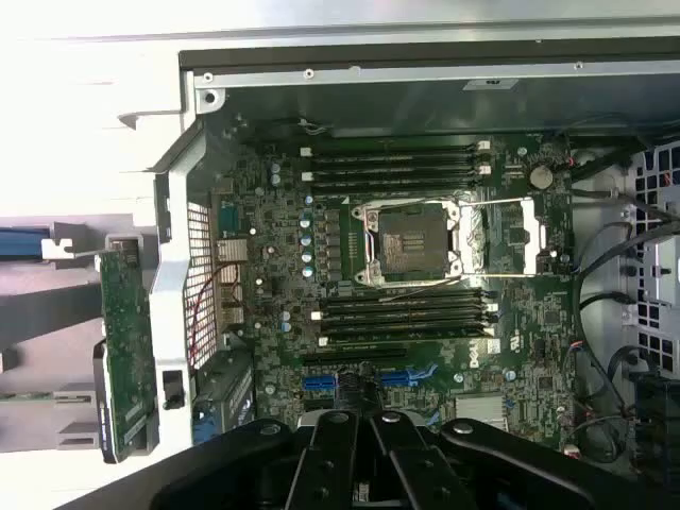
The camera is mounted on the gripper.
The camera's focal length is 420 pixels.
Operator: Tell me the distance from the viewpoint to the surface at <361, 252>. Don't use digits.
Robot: Thirty-six centimetres.
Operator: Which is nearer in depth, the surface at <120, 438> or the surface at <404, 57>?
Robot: The surface at <404, 57>.
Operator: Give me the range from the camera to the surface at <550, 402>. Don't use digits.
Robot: Thirty-seven centimetres.
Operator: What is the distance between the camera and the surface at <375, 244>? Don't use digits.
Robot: Thirty-six centimetres.
